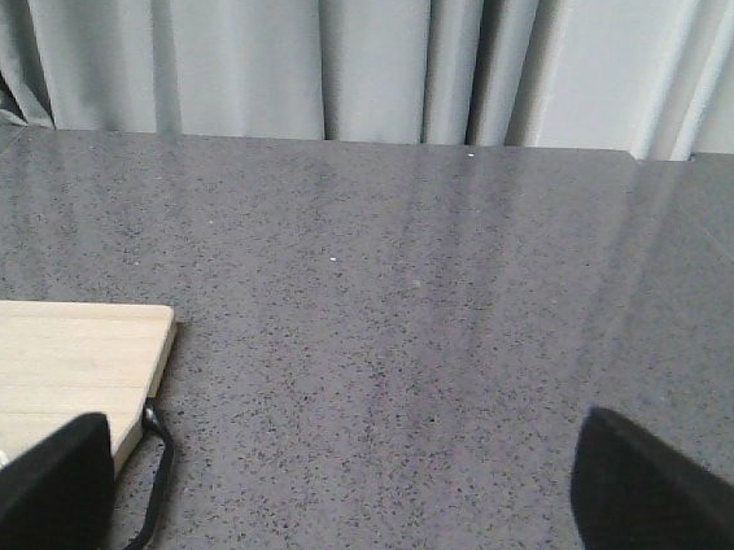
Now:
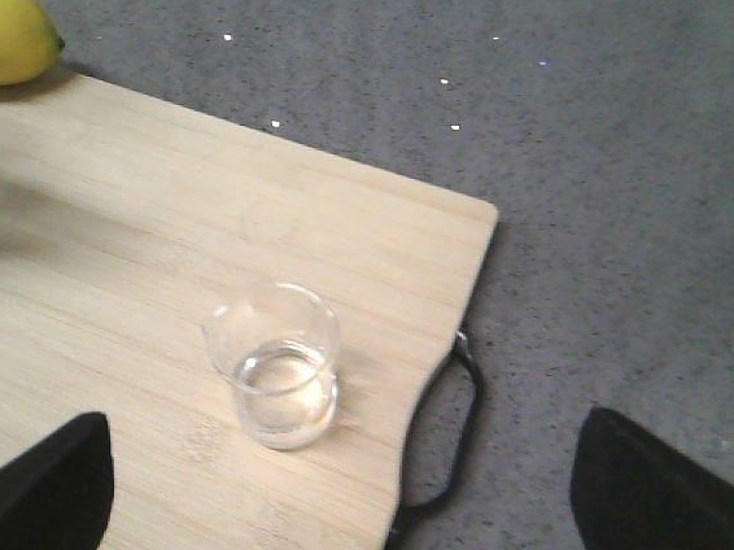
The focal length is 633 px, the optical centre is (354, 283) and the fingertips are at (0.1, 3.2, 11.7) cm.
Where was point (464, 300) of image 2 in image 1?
[148, 379]
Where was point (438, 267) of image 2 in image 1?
[122, 362]
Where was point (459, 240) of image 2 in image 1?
[141, 337]
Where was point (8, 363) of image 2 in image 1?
out of view
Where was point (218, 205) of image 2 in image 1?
out of view
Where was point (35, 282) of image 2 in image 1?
out of view
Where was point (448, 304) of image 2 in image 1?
[132, 386]
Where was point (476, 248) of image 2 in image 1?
[156, 339]
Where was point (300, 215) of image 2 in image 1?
out of view
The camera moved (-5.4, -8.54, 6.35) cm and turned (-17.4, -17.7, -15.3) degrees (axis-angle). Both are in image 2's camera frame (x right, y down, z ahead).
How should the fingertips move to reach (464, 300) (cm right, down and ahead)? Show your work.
In image 1: (148, 379)
Lens distortion: small
With the camera's turn undone = (148, 379) rotated by (17.4, 17.7, 15.3) degrees = (357, 156)
Disparity in y = 156 - 300 = -144 px
Pixels from centre = 156 - 283 = -127 px
Depth = (focal length * move down - pixels from centre * move ahead) / disparity = (633 * (-8.54) - (-127) * 6.35) / (-144) = (-5405.82 - (-806.45)) / (-144) = -4599.37 / (-144) = 31.9 cm
Right of the camera = (x - centre x) * depth / focal length = (464 - 354) * 31.9 / 633 = 5.5 cm
Down from the camera = (y - centre y) * depth / focal length = (300 - 283) * 31.9 / 633 = 0.9 cm
From the fingertips = (right, down, depth) - fingertips = (5.5, 0.9, 31.9) - (0.1, 3.2, 11.7) = (5.4, -2.3, 20.2) cm
Between the fingers? no
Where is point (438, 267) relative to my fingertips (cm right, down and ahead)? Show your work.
In image 1: (122, 362)
Lens distortion: small
With the camera's turn undone = (122, 362) rotated by (17.4, 17.7, 15.3) degrees = (337, 134)
Disparity in y = 134 - 267 = -133 px
Pixels from centre = 134 - 283 = -149 px
Depth = (focal length * move down - pixels from centre * move ahead) / disparity = (633 * (-8.54) - (-149) * 6.35) / (-133) = (-5405.82 - (-946.15)) / (-133) = -4459.67 / (-133) = 33.5 cm
Right of the camera = (x - centre x) * depth / focal length = (438 - 354) * 33.5 / 633 = 4.4 cm
Down from the camera = (y - centre y) * depth / focal length = (267 - 283) * 33.5 / 633 = -0.8 cm
From the fingertips = (right, down, depth) - fingertips = (4.4, -0.8, 33.5) - (0.1, 3.2, 11.7) = (4.3, -4.0, 21.8) cm
Between the fingers? no
